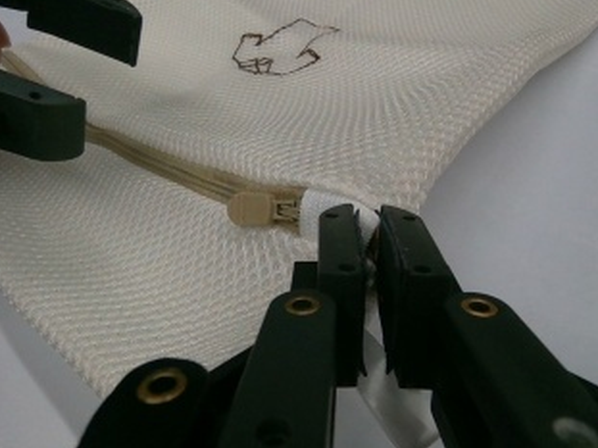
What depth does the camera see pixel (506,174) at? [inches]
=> The depth is 7.1 inches.
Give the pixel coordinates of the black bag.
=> I can't spot any black bag.
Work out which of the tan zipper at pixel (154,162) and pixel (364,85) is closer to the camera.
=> That would be the tan zipper at pixel (154,162).
